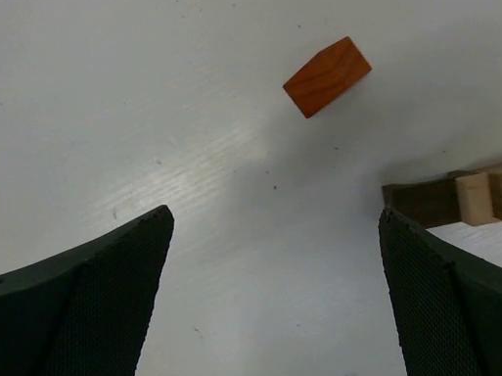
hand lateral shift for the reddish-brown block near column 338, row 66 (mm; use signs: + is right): +37
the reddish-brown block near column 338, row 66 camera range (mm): 247
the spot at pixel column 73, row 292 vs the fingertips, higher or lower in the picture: lower
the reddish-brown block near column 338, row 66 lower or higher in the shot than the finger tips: higher
